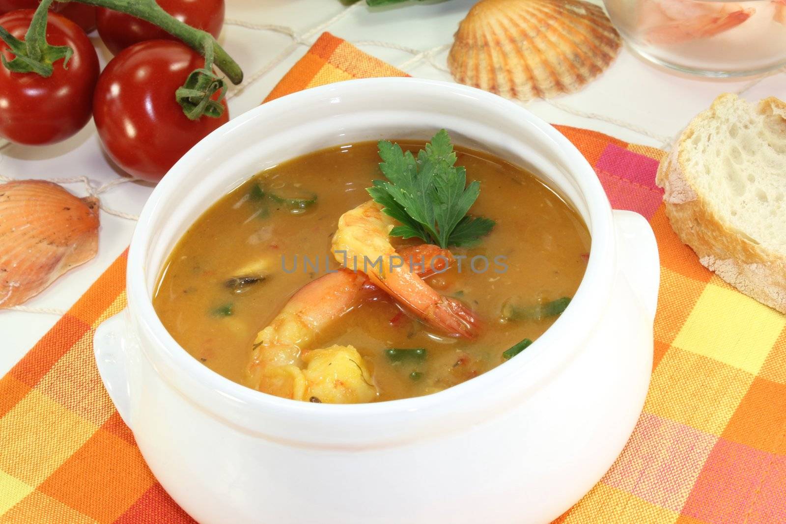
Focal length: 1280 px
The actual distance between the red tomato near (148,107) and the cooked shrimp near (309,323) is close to 5.2 in.
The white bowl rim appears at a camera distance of 11.2 in.
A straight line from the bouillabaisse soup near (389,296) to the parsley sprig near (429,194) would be 1.2 in long.
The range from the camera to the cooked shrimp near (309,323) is 13.1 in.
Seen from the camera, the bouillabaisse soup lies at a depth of 13.5 in.
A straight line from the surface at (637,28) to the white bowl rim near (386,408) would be 9.6 in long.
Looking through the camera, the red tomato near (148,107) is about 16.9 in away.
